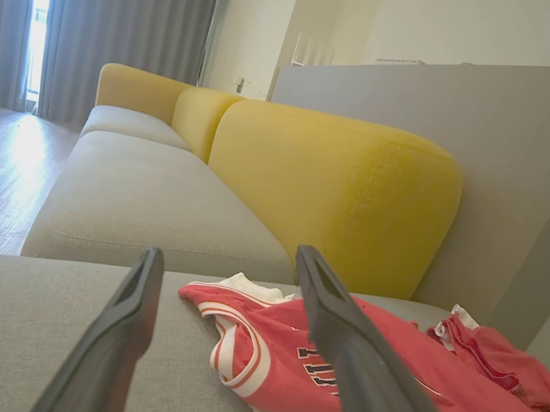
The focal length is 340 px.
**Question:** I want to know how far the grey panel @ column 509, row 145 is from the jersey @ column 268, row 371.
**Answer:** 79 cm

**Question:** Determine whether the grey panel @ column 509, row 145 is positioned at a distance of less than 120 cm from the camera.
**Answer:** yes

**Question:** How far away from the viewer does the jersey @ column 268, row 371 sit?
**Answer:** 28 cm

